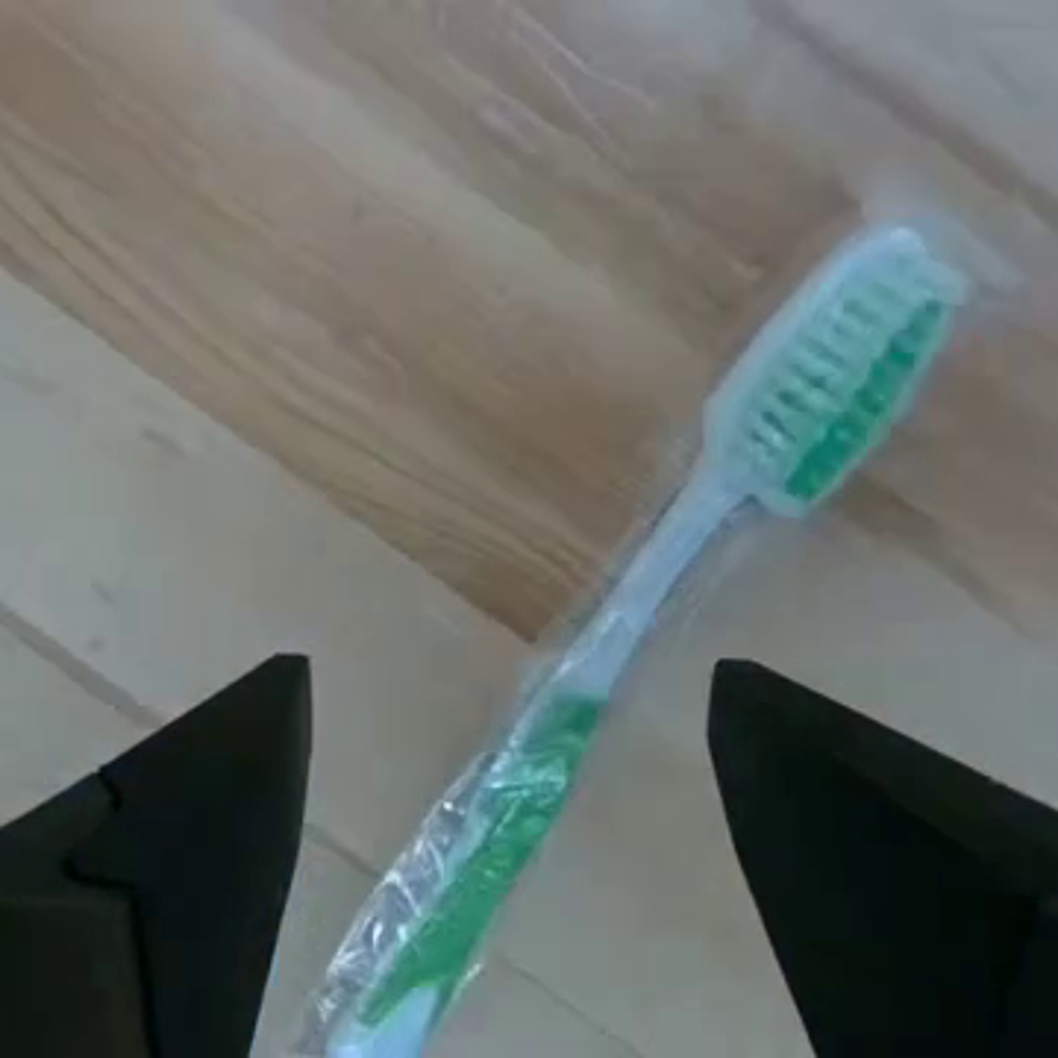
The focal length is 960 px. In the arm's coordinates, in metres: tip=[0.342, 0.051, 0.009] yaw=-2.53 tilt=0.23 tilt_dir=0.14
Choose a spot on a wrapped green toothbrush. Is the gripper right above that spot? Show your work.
Wrapped green toothbrush: pixel (551, 739)
Going straight down, the gripper lands at: (531, 630)
Offset right in the image: about 0.003 m
Offset up in the image: about -0.015 m
Image right, in the arm's axes = (cos(yaw), sin(yaw)) = (cos(-2.53), sin(-2.53)) = (-0.819, -0.574)
Image up, in the arm's axes = (-sin(yaw), cos(yaw)) = (0.574, -0.819)
Move = offset right * image right + offset up * image up = 0.003 * (-0.819, -0.574) + (-0.015) * (0.574, -0.819) = (-0.011, 0.011) m
Goal = tip + move = (0.342, 0.051) + (-0.011, 0.011) = (0.331, 0.062) m
Length of the move = sqrt((-0.011)^2 + 0.011^2) = 0.016 m
Lined up (within 0.02 m)? 0.016 < 0.02, so yes
